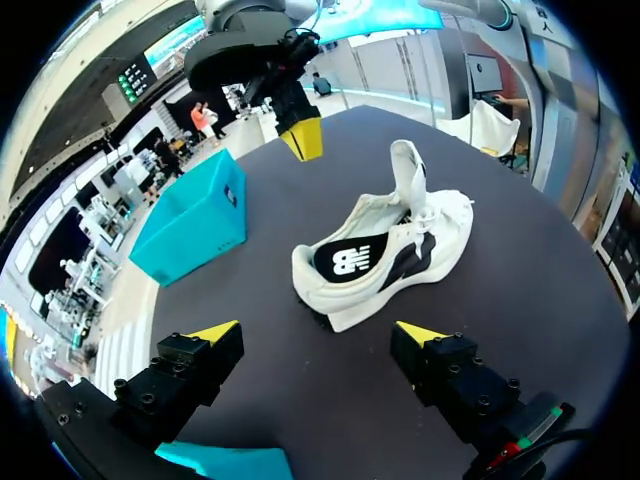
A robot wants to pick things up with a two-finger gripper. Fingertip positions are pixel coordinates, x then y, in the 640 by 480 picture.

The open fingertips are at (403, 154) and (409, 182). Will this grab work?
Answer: No

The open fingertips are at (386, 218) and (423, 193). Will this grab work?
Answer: No

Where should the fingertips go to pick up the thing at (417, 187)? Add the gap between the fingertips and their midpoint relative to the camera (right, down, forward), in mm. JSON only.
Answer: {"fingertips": [[382, 174], [428, 160]], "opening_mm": 59, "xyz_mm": [96, -84, 205]}

